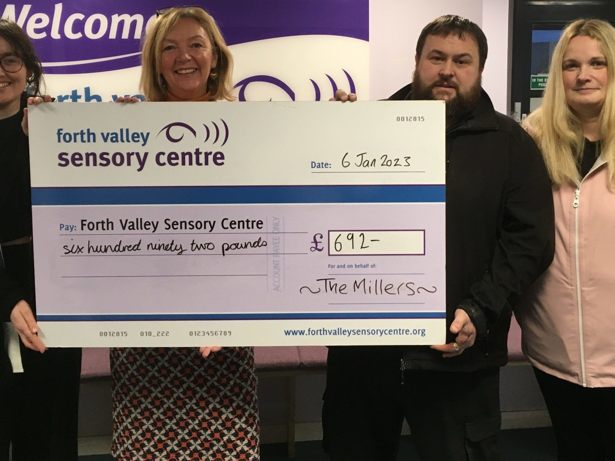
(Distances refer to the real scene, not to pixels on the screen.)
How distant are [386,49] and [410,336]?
2.45 m

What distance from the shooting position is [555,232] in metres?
1.69

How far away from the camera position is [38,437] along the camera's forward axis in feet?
5.88

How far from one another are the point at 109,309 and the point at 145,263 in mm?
147

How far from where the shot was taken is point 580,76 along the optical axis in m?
1.74

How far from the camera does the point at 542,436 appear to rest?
326cm

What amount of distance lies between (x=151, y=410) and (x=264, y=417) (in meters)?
1.60

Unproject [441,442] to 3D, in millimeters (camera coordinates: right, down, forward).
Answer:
(352, 556, 1625)

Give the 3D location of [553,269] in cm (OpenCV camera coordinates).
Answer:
(69, 11, 174)

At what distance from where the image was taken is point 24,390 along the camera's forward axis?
1753 millimetres

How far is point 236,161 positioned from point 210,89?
0.36 metres

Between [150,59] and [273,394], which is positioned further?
[273,394]

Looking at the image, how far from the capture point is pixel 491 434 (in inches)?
64.5

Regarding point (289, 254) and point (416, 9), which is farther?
point (416, 9)

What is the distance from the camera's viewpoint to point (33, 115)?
1532mm

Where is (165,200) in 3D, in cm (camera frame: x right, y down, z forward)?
(-35, -8, 155)

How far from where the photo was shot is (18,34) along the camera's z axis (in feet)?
5.51

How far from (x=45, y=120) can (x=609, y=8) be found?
5151 mm

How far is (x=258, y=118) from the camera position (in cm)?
153

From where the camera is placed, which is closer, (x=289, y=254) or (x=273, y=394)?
(x=289, y=254)

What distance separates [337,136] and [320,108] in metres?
0.08
